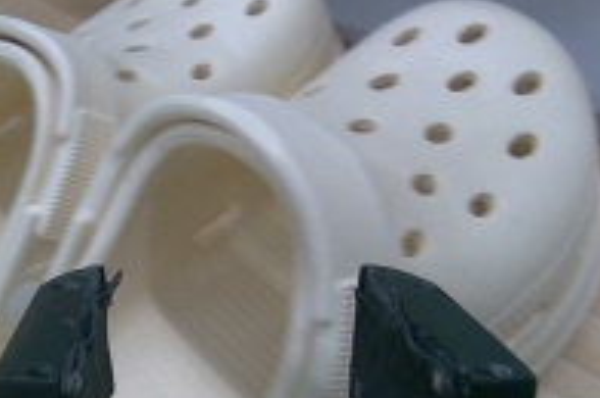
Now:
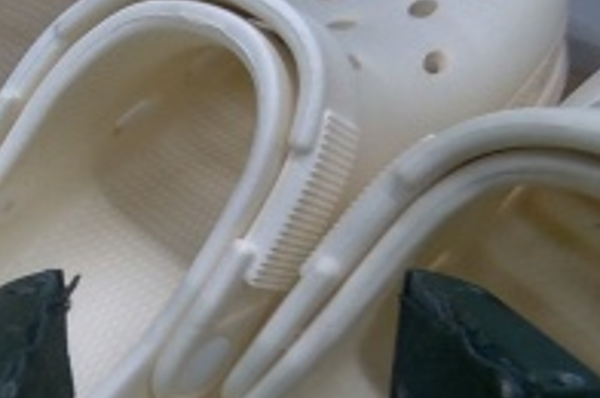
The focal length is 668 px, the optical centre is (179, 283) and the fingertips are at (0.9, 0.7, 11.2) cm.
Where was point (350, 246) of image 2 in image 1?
[95, 201]
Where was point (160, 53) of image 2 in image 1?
[0, 81]
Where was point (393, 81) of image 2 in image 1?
[164, 87]
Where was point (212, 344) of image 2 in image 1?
[26, 286]
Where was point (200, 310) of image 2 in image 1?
[9, 259]
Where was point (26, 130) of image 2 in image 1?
out of view
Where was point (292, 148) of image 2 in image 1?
[58, 137]
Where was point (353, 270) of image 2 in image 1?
[101, 218]
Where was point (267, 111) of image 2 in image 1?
[40, 114]
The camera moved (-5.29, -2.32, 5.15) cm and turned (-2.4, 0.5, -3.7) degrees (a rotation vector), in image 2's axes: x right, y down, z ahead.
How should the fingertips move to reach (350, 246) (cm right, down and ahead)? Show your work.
Match in image 1: (95, 201)
Lens distortion: small
Without the rotation = (95, 201) rotated by (2.4, -0.5, 3.7) degrees = (95, 167)
Parallax in x = 95 - 350 = -255 px
Pixels from centre = 95 - 179 = -84 px
Depth = (focal length * move right - pixels from centre * move ahead) / parallax = (668 * (-5.29) - (-84) * 5.15) / (-255) = (-3533.72 - (-432.6)) / (-255) = -3101.12 / (-255) = 12.2 cm
Right of the camera = (x - centre x) * depth / focal length = (350 - 179) * 12.2 / 668 = 3.1 cm
Down from the camera = (y - centre y) * depth / focal length = (246 - 283) * 12.2 / 668 = -0.7 cm
Offset = (right, down, depth) - fingertips = (3.1, -0.7, 12.2) - (0.9, 0.7, 11.2) = (2.2, -1.4, 1.0) cm
Is that point where the fingertips would close? maybe
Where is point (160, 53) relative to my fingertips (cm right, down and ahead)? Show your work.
Match in image 1: (0, 81)
Lens distortion: small
Without the rotation = (0, 81) rotated by (2.4, -0.5, 3.7) degrees = (6, 38)
Parallax in x = 6 - 160 = -154 px
Pixels from centre = 6 - 179 = -173 px
Depth = (focal length * move right - pixels from centre * move ahead) / parallax = (668 * (-5.29) - (-173) * 5.15) / (-154) = (-3533.72 - (-890.95)) / (-154) = -2642.77 / (-154) = 17.2 cm
Right of the camera = (x - centre x) * depth / focal length = (160 - 179) * 17.2 / 668 = -0.5 cm
Down from the camera = (y - centre y) * depth / focal length = (53 - 283) * 17.2 / 668 = -5.9 cm
Offset = (right, down, depth) - fingertips = (-0.5, -5.9, 17.2) - (0.9, 0.7, 11.2) = (-1.4, -6.6, 6.0) cm
Is that point where the fingertips would close? no
